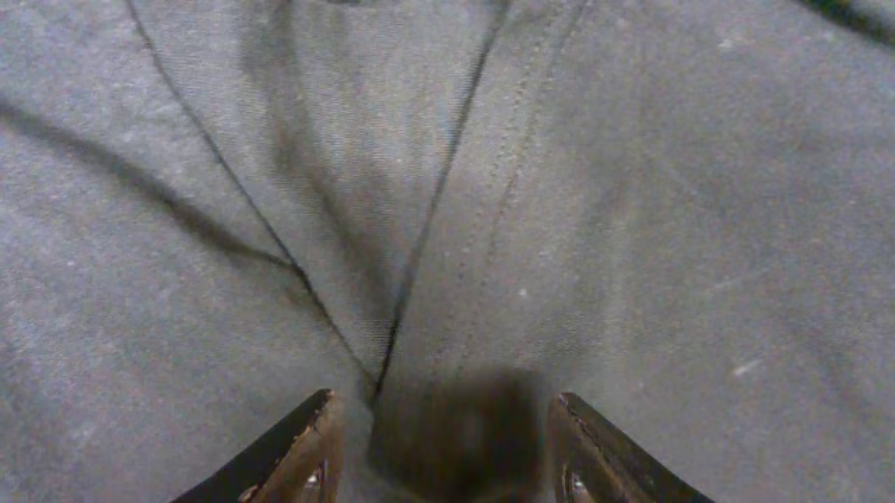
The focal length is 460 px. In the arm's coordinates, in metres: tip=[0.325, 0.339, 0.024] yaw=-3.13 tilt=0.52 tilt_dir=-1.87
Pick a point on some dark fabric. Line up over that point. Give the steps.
Dark fabric: pixel (374, 200)
Where the gripper would land: (425, 385)
Offset right in the image ≈ -0.014 m
Offset up in the image ≈ 0.050 m
Image right, in the arm's axes = (cos(yaw), sin(yaw)) = (cos(-3.13), sin(-3.13)) = (-1.000, -0.012)
Image up, in the arm's axes = (-sin(yaw), cos(yaw)) = (0.012, -1.000)
Move = offset right × image right + offset up × image up = -0.014 × (-1.000, -0.012) + 0.050 × (0.012, -1.000) = (0.015, -0.050) m
Goal = tip + move = (0.325, 0.339) + (0.015, -0.050) = (0.340, 0.289) m
Length of the move = √(0.015² + (-0.050)²) = 0.052 m
Lined up before the move (within 0.02 m)? 0.052 ≥ 0.02, so no
